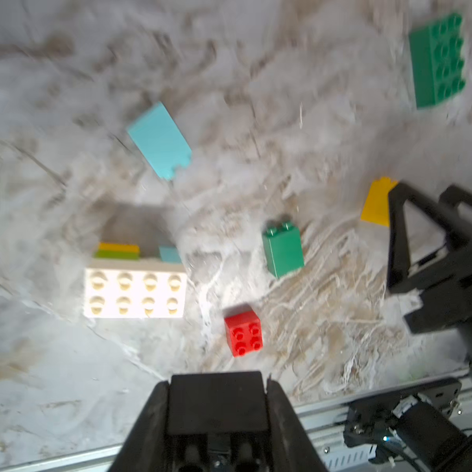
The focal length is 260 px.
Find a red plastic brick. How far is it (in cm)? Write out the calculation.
Location: (242, 325)
Opposite edges: (239, 314), (248, 352)
Size in the image = sqrt((248 - 239)^2 + (352 - 314)^2) = 39 px
Physical size: about 3.7 cm
Depth = focal length * physical size / size in the image = 260 * 3.7 / 39 = 24.7 cm
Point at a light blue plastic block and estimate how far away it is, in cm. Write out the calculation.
Location: (153, 131)
Opposite edges: (144, 155), (179, 131)
Size in the image = sqrt((179 - 144)^2 + (155 - 131)^2) = 42 px
Physical size: about 3.1 cm
Depth = focal length * physical size / size in the image = 260 * 3.1 / 42 = 19.2 cm
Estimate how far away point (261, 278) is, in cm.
26.8
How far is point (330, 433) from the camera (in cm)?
36.4
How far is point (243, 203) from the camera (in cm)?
24.1
